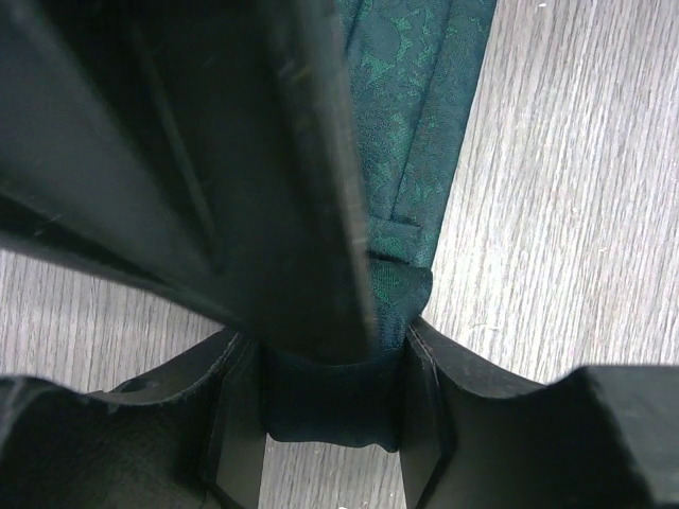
**Question:** What distance is the spot at pixel (649, 257) from the camera at? [inches]
**Answer:** The distance between the camera and the spot at pixel (649, 257) comes out to 6.1 in.

**Question:** What distance separates the spot at pixel (649, 257) from the spot at pixel (205, 392)? [inches]
**Answer:** From the spot at pixel (649, 257) to the spot at pixel (205, 392) it is 6.5 in.

**Question:** Need to know how much deeper the spot at pixel (472, 325) is than the spot at pixel (205, 392). [inches]
**Answer:** The range offset of the spot at pixel (472, 325) beyond the spot at pixel (205, 392) is 3.4 in.

**Question:** So how far away from us is the spot at pixel (361, 371) in this picture? [inches]
**Answer:** From the lens, the spot at pixel (361, 371) is about 4.6 in away.

**Question:** How far apart are the spot at pixel (549, 303) and the spot at pixel (59, 339) in real space, point to point? [inches]
**Answer:** The straight-line distance between the spot at pixel (549, 303) and the spot at pixel (59, 339) is 7.3 in.

**Question:** Tell me the distance from the camera to the spot at pixel (549, 303). [inches]
**Answer:** The spot at pixel (549, 303) has a depth from the camera of 6.2 in.

